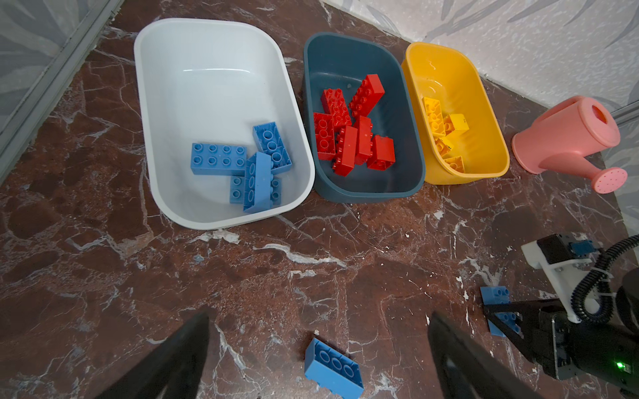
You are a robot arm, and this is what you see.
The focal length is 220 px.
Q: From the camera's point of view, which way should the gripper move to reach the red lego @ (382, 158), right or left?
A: right
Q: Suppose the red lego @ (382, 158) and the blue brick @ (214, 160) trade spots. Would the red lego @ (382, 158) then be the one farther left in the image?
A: yes
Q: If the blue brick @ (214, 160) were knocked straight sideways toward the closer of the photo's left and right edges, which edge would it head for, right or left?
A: left
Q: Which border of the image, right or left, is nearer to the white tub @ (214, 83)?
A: left
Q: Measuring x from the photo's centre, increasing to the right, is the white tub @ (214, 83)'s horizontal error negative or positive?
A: negative
